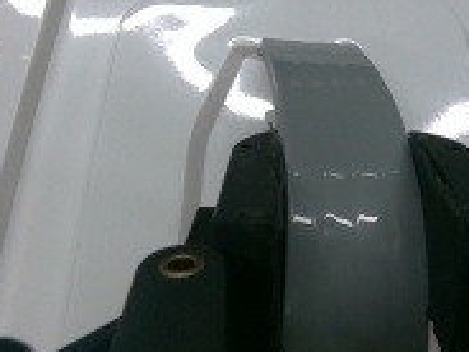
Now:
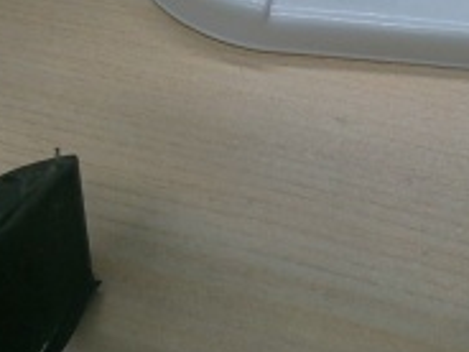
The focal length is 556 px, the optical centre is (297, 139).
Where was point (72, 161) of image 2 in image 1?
on the gripper
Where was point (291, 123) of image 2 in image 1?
out of view
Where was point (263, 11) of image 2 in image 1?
out of view
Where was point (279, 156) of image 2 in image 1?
out of view
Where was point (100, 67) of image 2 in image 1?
out of view
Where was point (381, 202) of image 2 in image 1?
out of view
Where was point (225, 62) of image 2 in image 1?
out of view
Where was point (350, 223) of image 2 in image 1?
out of view
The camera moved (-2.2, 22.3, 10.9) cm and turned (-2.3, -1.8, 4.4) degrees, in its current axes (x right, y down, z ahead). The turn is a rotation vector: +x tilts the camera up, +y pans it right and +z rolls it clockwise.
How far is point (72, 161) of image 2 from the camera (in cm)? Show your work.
Same point in image 1: it moves with the camera, so can't triangulate
Depth by eye ≈ 7.7 cm
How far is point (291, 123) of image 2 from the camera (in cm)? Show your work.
Same point in image 1: out of view, so can't triangulate
Depth by eye ≈ 11.1 cm
